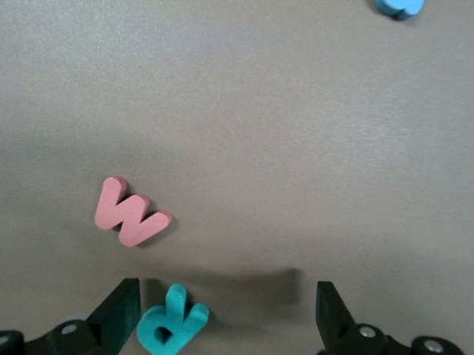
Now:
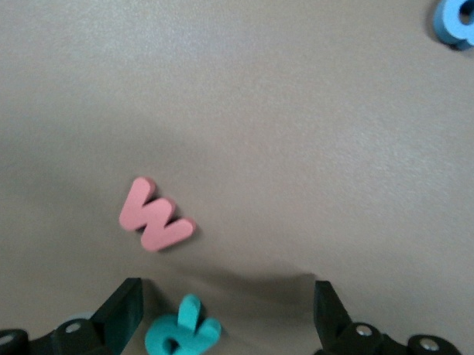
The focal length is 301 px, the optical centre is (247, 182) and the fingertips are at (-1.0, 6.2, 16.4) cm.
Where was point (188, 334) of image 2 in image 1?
[178, 321]
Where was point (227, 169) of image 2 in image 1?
[194, 159]
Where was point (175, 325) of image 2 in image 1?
[164, 314]
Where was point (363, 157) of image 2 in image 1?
[323, 132]
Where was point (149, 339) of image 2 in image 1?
[141, 331]
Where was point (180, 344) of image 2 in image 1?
[171, 332]
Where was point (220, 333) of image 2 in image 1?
[208, 317]
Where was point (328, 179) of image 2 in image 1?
[293, 156]
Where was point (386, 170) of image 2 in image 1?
[346, 142]
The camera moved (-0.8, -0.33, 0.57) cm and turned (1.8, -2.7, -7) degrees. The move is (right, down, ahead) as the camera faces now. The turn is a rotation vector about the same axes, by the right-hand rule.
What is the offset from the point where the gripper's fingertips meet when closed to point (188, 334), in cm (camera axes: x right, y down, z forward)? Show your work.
In image 1: (178, 321)
Lens distortion: small
Corrected for the turn = (178, 321) rotated by (-1.8, 2.7, 7) degrees = (175, 322)
Parallax in x = 175 - 188 = -13 px
Pixels from centre = 175 - 247 = -72 px
Depth = (focal length * move right - pixels from centre * move ahead) / parallax = (301 * (-0.8) - (-72) * 0.57) / (-13) = (-240.8 - (-41.04)) / (-13) = -199.76 / (-13) = 15.4 cm
Right of the camera = (x - centre x) * depth / focal length = (188 - 247) * 15.4 / 301 = -3.0 cm
Down from the camera = (y - centre y) * depth / focal length = (334 - 182) * 15.4 / 301 = 7.8 cm
Offset = (right, down, depth) - fingertips = (-3.0, 7.8, 15.4) - (-1.0, 6.2, 16.4) = (-2.0, 1.6, -1.0) cm
Is that point where the fingertips would close? maybe
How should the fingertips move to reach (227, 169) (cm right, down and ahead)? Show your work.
In image 1: (194, 159)
Lens distortion: small
Corrected for the turn = (194, 159) rotated by (-1.8, 2.7, 7) degrees = (211, 163)
Parallax in x = 211 - 227 = -16 px
Pixels from centre = 211 - 247 = -36 px
Depth = (focal length * move right - pixels from centre * move ahead) / parallax = (301 * (-0.8) - (-36) * 0.57) / (-16) = (-240.8 - (-20.52)) / (-16) = -220.28 / (-16) = 13.8 cm
Right of the camera = (x - centre x) * depth / focal length = (227 - 247) * 13.8 / 301 = -0.9 cm
Down from the camera = (y - centre y) * depth / focal length = (169 - 182) * 13.8 / 301 = -0.6 cm
Offset = (right, down, depth) - fingertips = (-0.9, -0.6, 13.8) - (-1.0, 6.2, 16.4) = (0.1, -6.8, -2.6) cm
Is that point where the fingertips would close? no
